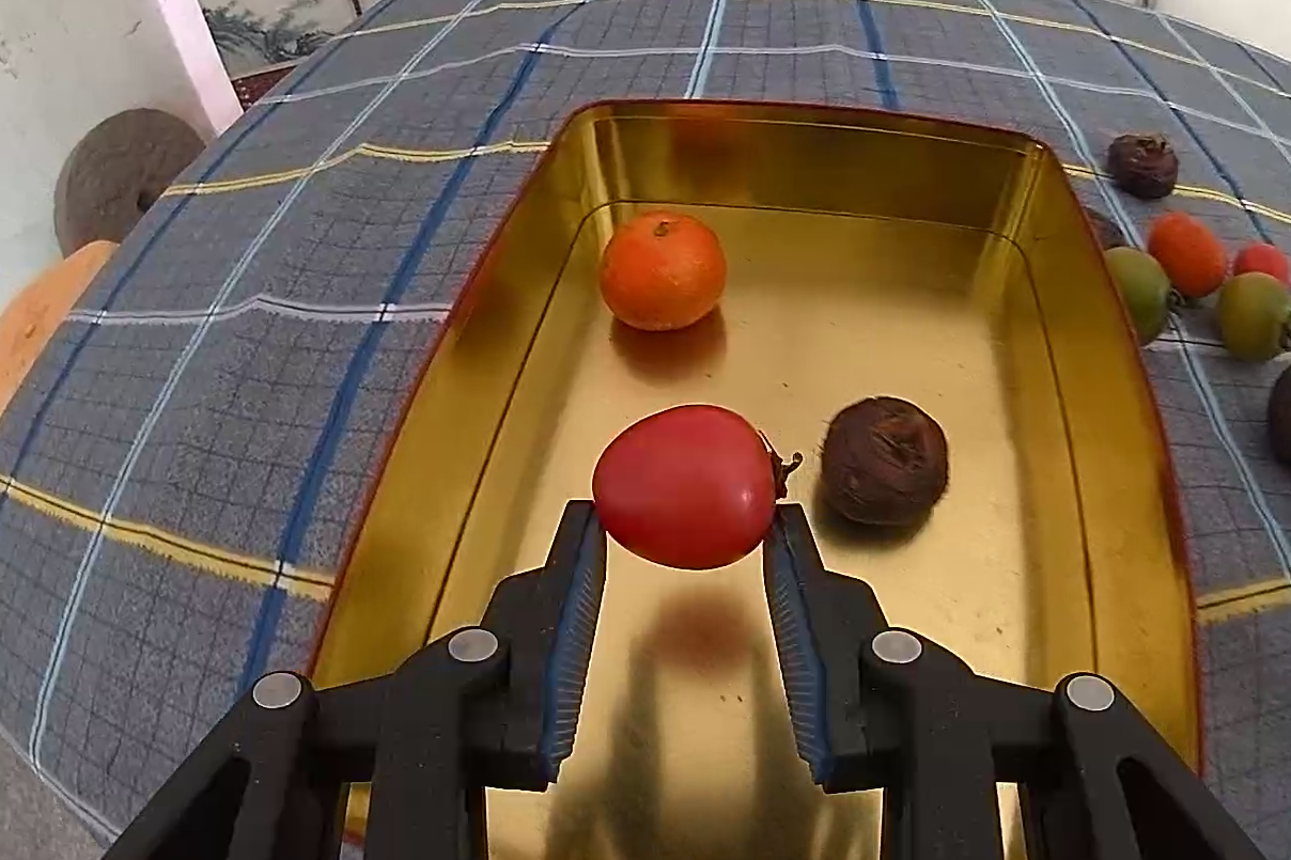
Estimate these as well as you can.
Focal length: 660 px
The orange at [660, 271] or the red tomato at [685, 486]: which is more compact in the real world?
the red tomato
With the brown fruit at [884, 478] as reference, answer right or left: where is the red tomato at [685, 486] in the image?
left
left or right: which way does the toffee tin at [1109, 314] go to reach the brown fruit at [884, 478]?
left
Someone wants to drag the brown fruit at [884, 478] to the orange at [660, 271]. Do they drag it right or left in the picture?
left
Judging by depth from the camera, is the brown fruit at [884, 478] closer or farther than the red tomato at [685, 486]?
farther
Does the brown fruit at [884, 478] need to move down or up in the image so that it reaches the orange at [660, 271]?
up
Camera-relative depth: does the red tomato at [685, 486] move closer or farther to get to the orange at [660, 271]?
farther
